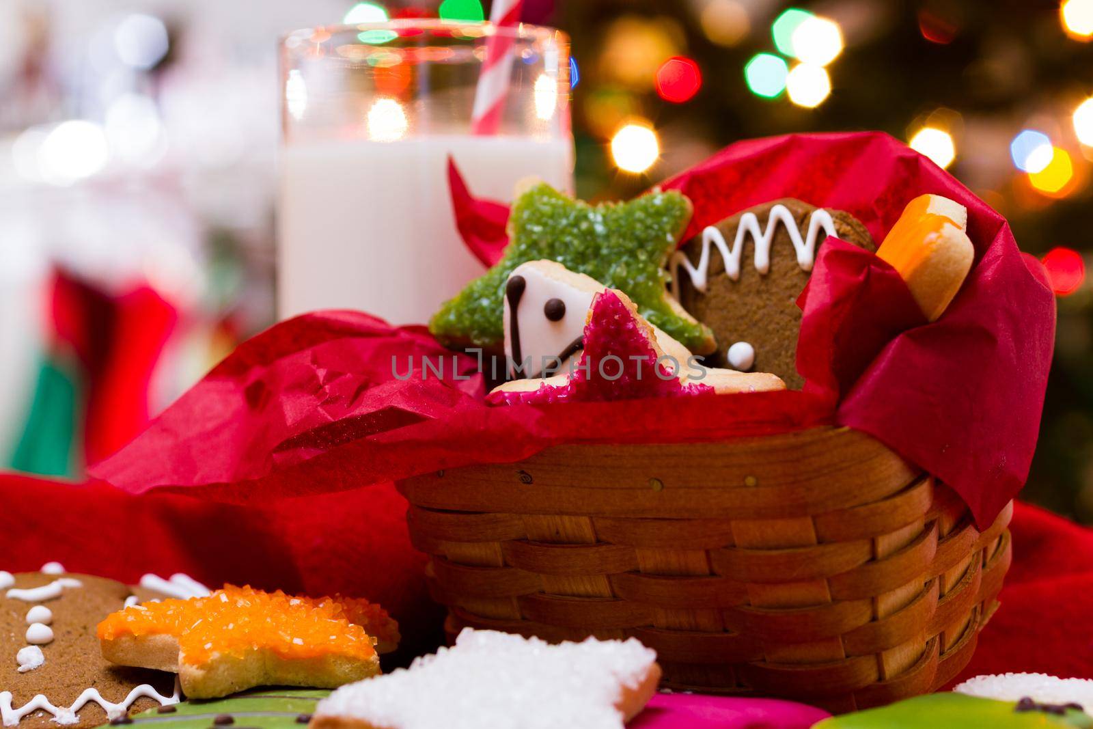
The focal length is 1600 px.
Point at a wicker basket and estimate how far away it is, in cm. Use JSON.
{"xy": [723, 559], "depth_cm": 34.8}
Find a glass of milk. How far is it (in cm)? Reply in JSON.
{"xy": [404, 153], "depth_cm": 53.1}
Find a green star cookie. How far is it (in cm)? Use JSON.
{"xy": [582, 251], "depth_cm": 43.4}
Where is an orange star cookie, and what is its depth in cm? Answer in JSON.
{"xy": [251, 639], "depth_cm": 35.4}
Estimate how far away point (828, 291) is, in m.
0.35
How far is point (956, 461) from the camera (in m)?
0.35
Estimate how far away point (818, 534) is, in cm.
34.1
